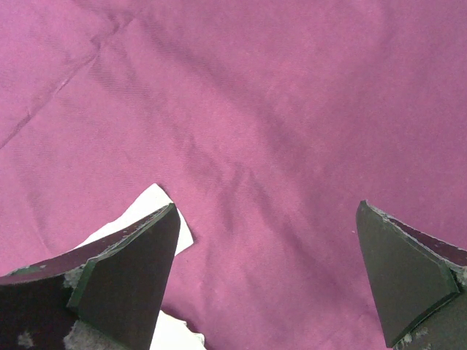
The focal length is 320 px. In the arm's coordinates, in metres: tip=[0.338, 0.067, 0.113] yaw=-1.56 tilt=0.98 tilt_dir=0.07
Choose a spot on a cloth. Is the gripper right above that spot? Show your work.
Cloth: at (291, 108)
Where the gripper would land: (278, 208)
Gap right in the image ≈ 0.011 m
Gap up in the image ≈ 0.081 m
Image right, in the arm's axes = (cos(yaw), sin(yaw)) = (cos(-1.56), sin(-1.56)) = (0.011, -1.000)
Image up, in the arm's axes = (-sin(yaw), cos(yaw)) = (1.000, 0.011)
Move = gap right × image right + gap up × image up = 0.011 × (0.011, -1.000) + 0.081 × (1.000, 0.011) = (0.081, -0.010) m
Target = tip + move = (0.338, 0.067) + (0.081, -0.010) = (0.419, 0.057) m
Distance to move = √(0.081² + (-0.010)²) = 0.082 m
Lined up (within 0.02 m)? 0.082 ≥ 0.02, so no
